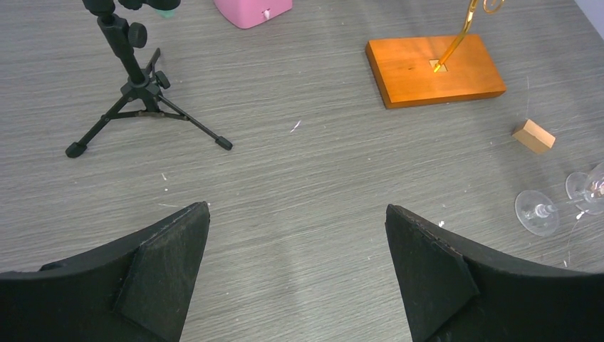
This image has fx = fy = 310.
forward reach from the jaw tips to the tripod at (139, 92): 21.4 cm
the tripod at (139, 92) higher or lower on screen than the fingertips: higher
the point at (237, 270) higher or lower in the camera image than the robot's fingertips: lower
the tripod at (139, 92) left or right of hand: left
